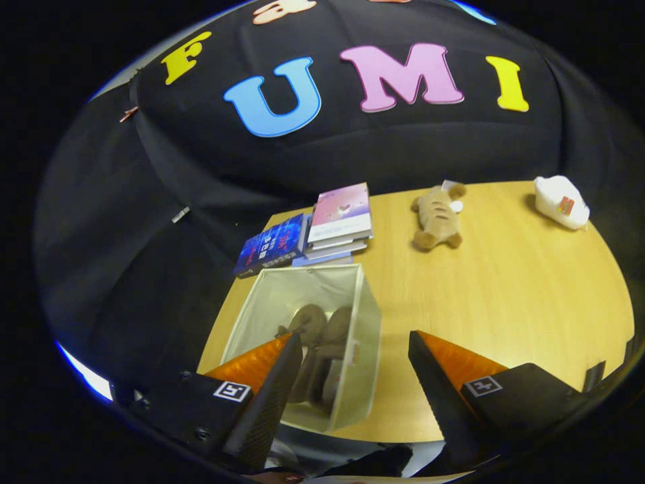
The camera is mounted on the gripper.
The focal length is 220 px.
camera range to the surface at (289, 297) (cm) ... 43.5
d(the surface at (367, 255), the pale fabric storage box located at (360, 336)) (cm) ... 32.5
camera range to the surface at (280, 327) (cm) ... 41.2
